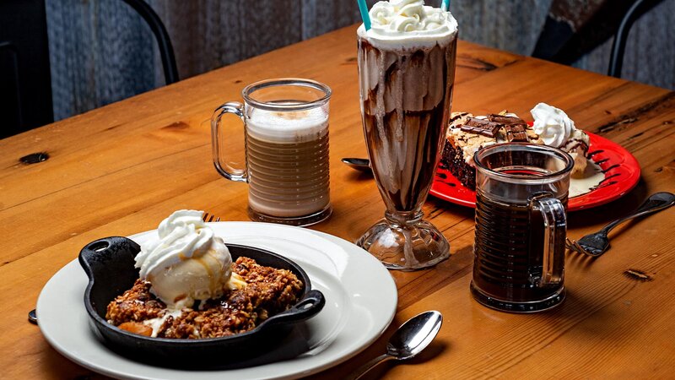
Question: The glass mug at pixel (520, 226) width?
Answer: Approximately 7.0 cm.

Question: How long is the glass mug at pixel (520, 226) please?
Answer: It's 13.0 cm long.

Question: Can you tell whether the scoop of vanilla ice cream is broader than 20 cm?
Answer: No.

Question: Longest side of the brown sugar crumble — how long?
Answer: Roughly 14.4 cm at its longest.

